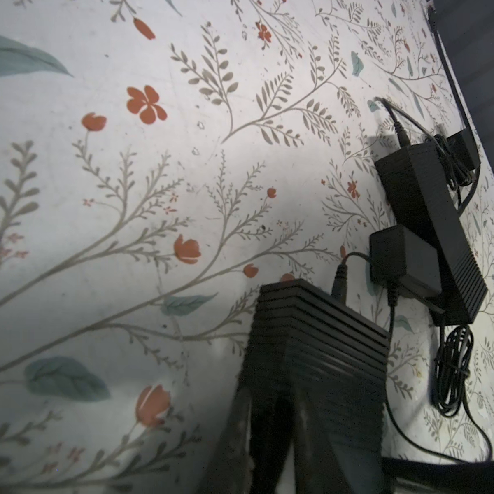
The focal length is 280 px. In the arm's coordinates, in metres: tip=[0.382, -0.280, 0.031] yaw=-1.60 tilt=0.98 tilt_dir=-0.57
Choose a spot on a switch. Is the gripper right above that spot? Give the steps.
Switch: at (318, 342)
Where the gripper would land: (270, 407)
Offset right in the picture ≈ 0.021 m
Offset up in the picture ≈ 0.020 m
Picture right, in the arm's axes = (cos(yaw), sin(yaw)) = (cos(-1.60), sin(-1.60)) = (-0.029, -1.000)
Picture up, in the arm's axes = (-sin(yaw), cos(yaw)) = (1.000, -0.029)
Move = offset right · picture right + offset up · picture up = 0.021 · (-0.029, -1.000) + 0.020 · (1.000, -0.029) = (0.019, -0.022) m
Goal = tip + move = (0.382, -0.280) + (0.019, -0.022) = (0.401, -0.302) m
Distance to move = √(0.019² + (-0.022)²) = 0.029 m
Lined up (within 0.02 m)? 0.029 ≥ 0.02, so no
